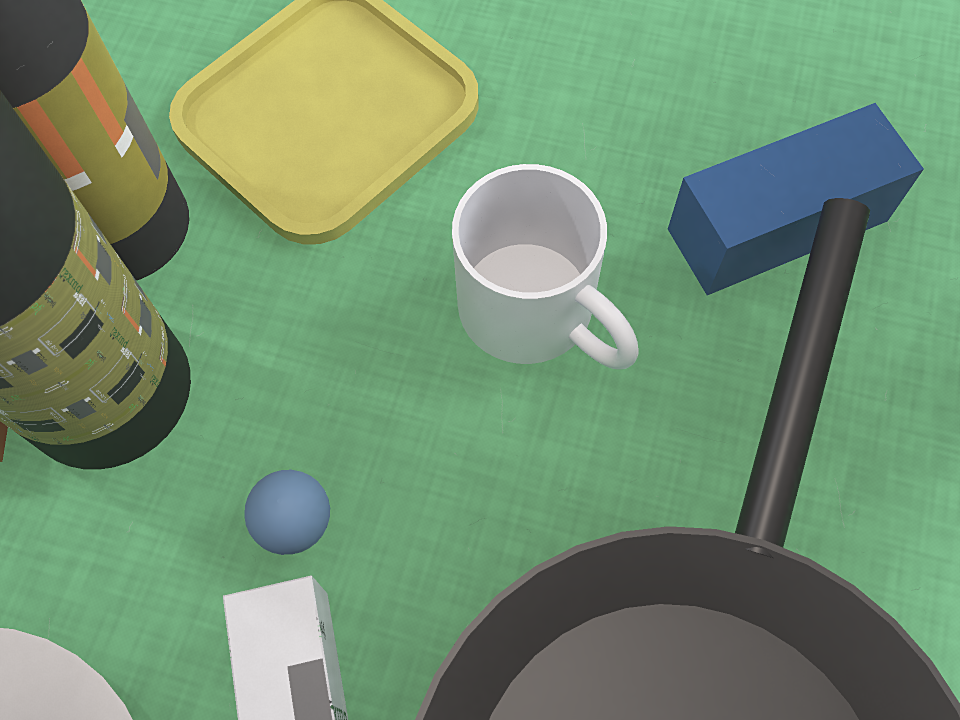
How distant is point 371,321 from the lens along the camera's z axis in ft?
1.74

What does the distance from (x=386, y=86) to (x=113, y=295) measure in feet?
0.79

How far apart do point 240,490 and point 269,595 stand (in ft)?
0.27

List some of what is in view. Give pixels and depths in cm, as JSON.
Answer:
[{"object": "ball", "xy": [287, 512], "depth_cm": 44.9}, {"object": "tray", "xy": [324, 114], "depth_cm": 58.0}]

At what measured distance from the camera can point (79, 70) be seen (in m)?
0.41

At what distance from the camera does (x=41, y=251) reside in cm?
35.3

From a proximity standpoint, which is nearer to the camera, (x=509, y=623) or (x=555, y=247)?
(x=509, y=623)

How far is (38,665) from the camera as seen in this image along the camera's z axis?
448 mm

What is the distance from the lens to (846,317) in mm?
527

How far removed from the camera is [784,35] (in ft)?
1.97

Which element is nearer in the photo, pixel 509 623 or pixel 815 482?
pixel 509 623

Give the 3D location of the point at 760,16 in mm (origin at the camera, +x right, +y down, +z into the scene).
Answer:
(172, -211, 608)

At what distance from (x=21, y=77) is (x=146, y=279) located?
16.4 cm

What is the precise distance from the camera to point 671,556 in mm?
446

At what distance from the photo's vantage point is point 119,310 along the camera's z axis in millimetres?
419

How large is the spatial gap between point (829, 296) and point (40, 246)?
1.098 ft

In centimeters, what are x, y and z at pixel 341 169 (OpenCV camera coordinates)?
(-7.9, -10.8, 56.5)

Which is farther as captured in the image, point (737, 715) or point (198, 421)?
point (198, 421)
